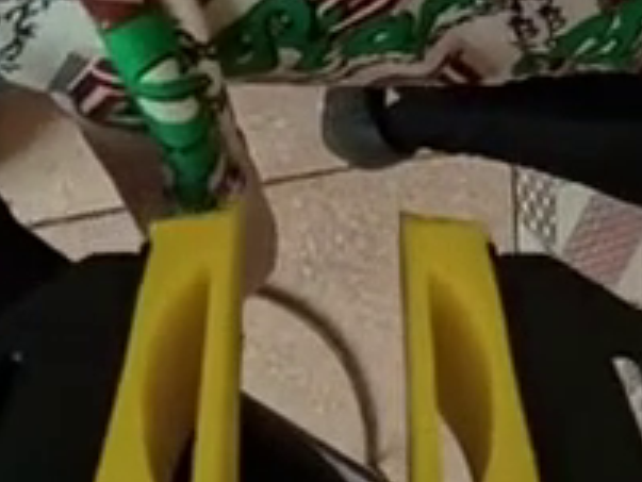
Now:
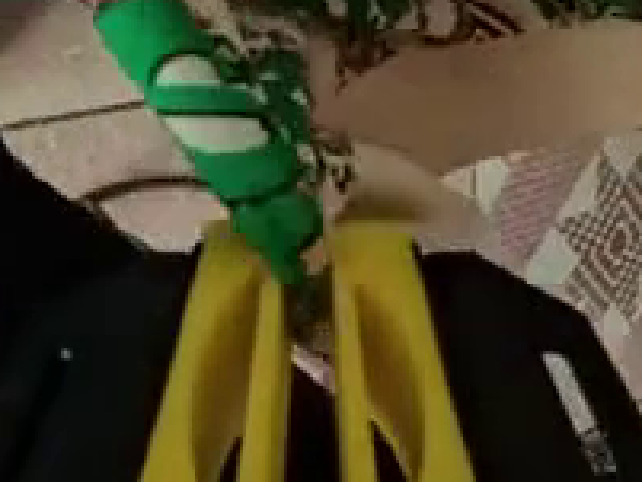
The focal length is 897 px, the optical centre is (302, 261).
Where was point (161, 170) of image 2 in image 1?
hidden
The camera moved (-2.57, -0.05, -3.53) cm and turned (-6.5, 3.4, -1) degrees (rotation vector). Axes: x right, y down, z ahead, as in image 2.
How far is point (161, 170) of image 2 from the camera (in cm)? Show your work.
In image 1: hidden, so can't triangulate
Depth ≈ 105.9 cm
